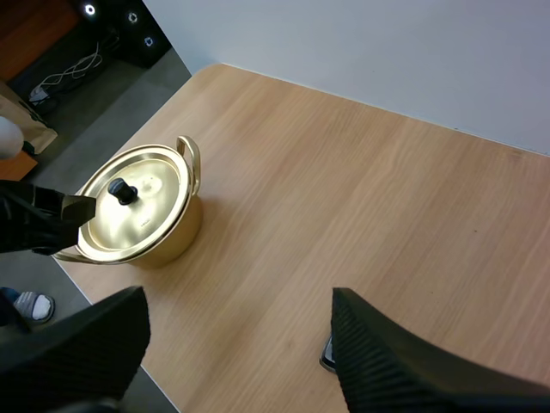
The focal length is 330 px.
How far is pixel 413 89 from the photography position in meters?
0.41

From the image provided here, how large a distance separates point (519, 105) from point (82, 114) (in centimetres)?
237.3

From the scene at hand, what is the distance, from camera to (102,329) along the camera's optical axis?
86 mm

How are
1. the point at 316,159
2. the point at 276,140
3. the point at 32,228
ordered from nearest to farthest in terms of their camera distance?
the point at 32,228, the point at 316,159, the point at 276,140

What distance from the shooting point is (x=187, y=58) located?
0.72 meters

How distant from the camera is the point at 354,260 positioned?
37.0cm

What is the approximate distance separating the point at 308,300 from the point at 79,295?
134.0 cm

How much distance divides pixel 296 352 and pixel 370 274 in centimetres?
11.2

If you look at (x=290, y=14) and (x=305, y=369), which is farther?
(x=290, y=14)

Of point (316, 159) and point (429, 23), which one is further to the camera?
point (316, 159)

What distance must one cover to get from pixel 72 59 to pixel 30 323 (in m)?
1.84

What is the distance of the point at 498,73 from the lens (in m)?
0.33

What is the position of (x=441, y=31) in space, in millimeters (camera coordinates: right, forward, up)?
(163, 327, 177)

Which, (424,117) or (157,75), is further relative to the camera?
(157,75)

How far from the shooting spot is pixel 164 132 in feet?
1.93

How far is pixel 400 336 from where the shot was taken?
0.259 feet

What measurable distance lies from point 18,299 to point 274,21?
1.61 m

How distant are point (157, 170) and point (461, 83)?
373mm

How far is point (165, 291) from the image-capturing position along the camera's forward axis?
423 mm

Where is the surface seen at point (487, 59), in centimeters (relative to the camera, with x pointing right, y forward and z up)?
(20.5, 32.1, 14.6)

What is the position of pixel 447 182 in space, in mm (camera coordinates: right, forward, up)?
(197, 383, 31)

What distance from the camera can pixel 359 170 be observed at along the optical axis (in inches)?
16.83

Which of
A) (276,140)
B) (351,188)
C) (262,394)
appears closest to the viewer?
(262,394)
